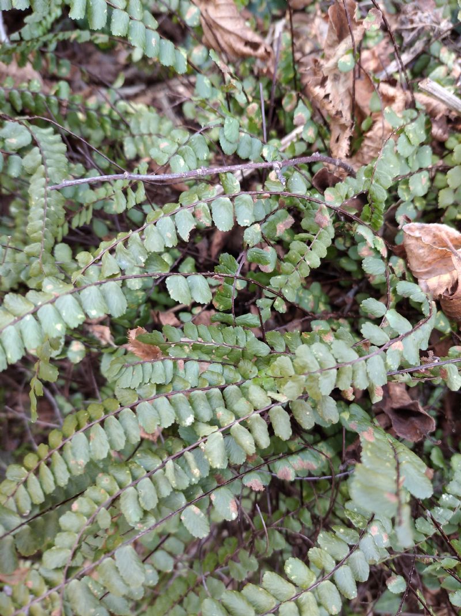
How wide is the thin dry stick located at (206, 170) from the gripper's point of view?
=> 0.4 cm
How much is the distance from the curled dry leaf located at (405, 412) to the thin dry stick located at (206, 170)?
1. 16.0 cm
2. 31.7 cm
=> 1.
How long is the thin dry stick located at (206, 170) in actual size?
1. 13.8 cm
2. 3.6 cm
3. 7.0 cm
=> 1.
